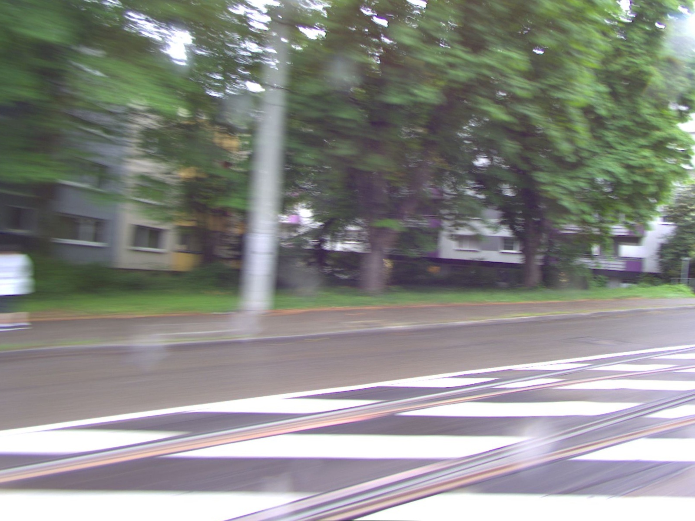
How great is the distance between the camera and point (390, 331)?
30.9 feet

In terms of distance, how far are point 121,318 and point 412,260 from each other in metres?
25.7

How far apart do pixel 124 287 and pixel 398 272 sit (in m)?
19.3

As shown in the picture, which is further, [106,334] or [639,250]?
[639,250]

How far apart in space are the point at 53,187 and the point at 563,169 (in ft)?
59.9

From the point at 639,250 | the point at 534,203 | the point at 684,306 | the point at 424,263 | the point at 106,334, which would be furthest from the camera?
the point at 424,263

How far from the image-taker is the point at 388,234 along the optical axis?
585 inches

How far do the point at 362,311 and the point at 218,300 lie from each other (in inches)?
152

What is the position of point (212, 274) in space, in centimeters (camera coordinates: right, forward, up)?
(-558, 1812, -57)

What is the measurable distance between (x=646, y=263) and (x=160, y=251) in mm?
35039

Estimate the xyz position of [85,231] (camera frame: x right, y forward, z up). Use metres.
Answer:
(-13.41, 22.78, 1.43)

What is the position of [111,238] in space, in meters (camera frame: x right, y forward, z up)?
(-12.79, 24.03, 1.18)

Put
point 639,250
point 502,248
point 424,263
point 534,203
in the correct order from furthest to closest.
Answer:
point 424,263 > point 502,248 > point 639,250 > point 534,203

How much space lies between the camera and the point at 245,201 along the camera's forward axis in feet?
39.2

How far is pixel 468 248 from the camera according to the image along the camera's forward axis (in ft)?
126

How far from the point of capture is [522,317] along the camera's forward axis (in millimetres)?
12242

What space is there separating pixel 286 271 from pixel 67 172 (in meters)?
11.6

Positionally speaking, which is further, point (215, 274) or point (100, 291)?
point (215, 274)

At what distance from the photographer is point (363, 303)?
42.3ft

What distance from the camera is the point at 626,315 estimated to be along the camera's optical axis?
12.9 m

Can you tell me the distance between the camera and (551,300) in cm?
1576

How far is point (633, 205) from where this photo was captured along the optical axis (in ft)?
59.0

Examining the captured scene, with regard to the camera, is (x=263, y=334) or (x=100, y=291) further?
(x=100, y=291)
